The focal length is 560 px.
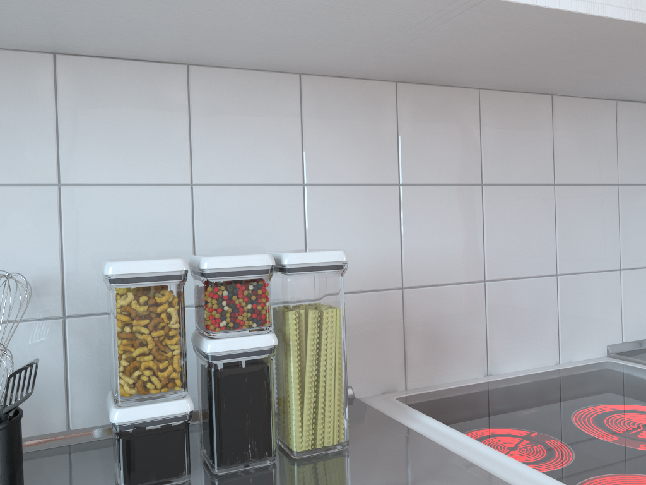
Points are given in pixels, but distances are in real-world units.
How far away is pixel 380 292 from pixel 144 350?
0.48 m

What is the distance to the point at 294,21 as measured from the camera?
0.70 metres

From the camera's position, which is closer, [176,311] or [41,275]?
[176,311]

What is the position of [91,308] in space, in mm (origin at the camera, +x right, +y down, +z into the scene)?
(-309, 104, 802)

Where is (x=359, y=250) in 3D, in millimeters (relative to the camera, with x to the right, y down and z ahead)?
(93, 25, 973)

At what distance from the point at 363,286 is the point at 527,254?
0.38 metres

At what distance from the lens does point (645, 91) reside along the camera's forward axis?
115 centimetres

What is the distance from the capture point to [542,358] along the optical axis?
1136 millimetres

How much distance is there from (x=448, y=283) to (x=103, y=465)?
0.65m

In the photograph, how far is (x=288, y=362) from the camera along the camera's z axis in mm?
705

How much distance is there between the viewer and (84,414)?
80 cm

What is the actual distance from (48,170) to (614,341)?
1.17 metres

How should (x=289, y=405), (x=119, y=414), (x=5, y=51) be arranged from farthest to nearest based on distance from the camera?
(x=5, y=51)
(x=289, y=405)
(x=119, y=414)

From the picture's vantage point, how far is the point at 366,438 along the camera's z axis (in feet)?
2.51

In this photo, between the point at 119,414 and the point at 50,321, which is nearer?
the point at 119,414

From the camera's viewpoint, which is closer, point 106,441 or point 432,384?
point 106,441

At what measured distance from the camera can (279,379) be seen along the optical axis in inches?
29.0

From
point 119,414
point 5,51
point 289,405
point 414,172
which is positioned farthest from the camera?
point 414,172

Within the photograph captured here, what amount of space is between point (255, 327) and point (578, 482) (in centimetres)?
40

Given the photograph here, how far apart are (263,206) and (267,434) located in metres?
0.36

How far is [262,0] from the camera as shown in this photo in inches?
24.9

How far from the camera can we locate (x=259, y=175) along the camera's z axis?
902 mm

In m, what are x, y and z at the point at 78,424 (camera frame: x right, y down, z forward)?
(-0.32, 0.27, 0.80)
